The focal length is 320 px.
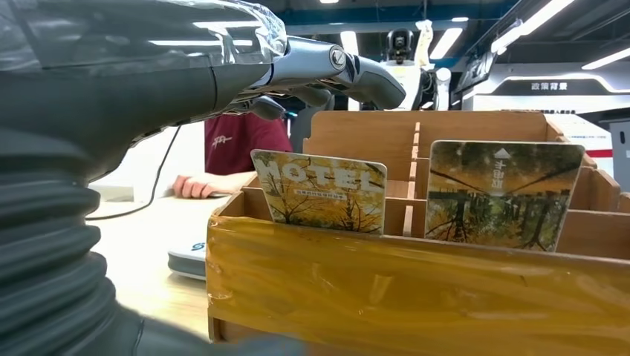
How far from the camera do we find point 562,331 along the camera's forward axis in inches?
4.60

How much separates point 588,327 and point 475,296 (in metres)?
0.038

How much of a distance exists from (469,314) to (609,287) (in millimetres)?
48

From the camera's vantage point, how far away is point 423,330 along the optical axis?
13.0 cm

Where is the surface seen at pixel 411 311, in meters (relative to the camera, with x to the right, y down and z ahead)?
(0.039, 0.054, 0.132)

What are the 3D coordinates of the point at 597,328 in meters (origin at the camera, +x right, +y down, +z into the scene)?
(0.101, 0.053, 0.114)

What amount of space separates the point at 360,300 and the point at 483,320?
0.158 feet

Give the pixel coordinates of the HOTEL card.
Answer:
[319, 191]

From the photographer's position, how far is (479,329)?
0.124m

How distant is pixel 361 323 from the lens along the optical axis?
0.138 metres

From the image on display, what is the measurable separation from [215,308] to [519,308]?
13.7 centimetres

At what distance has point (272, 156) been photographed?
0.122 m

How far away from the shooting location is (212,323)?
16.2cm

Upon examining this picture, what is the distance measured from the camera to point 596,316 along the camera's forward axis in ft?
0.373

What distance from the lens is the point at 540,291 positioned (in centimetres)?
11.8
